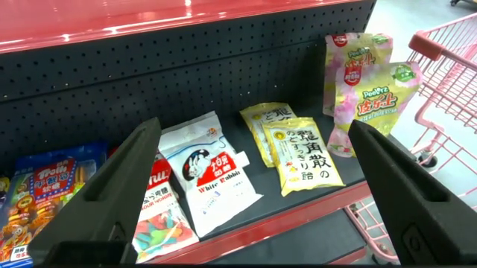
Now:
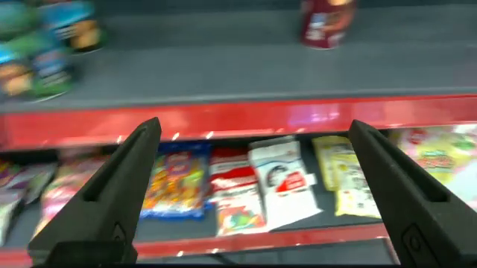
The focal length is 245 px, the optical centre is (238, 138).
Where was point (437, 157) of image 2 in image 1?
[380, 96]
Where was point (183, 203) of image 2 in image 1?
hidden
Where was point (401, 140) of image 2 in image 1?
[337, 84]
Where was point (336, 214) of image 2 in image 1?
[283, 193]
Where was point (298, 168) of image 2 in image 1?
[224, 148]
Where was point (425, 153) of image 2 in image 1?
[367, 94]
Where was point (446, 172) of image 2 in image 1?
[391, 113]
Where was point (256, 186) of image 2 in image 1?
[167, 185]
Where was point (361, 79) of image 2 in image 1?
out of view
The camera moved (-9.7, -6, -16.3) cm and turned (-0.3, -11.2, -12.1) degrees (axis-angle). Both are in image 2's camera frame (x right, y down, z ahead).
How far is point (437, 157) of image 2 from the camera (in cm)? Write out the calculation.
Same point in image 1: (380, 96)
Lens distortion: small
Without the rotation = (380, 96) rotated by (0.3, 11.2, 12.1) degrees = (460, 129)
Parallax in y = 129 − 157 = -28 px
Pixels from centre = 129 − 138 = -9 px
Depth = (focal length × move down − pixels from centre × move ahead) / parallax = (245 × (-6) − (-9) × (-16.3)) / (-28) = (-1470 − 146.7) / (-28) = -1616.7 / (-28) = 57.7 cm
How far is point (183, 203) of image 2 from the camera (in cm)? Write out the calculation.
Same point in image 1: hidden, so can't triangulate
Depth ≈ 60.6 cm
